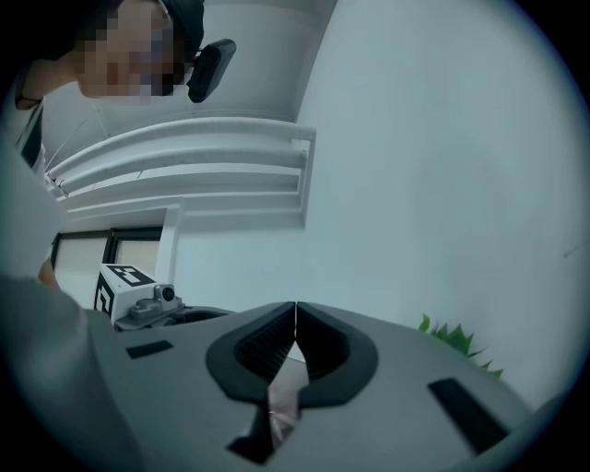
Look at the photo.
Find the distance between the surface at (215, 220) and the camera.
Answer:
88.9 cm
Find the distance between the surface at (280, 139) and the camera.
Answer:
125.0 cm
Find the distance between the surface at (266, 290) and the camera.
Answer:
78.8 cm
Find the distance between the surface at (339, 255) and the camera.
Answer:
60.7 cm
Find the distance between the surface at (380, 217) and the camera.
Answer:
39.0 cm
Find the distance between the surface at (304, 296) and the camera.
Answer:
83.0 cm
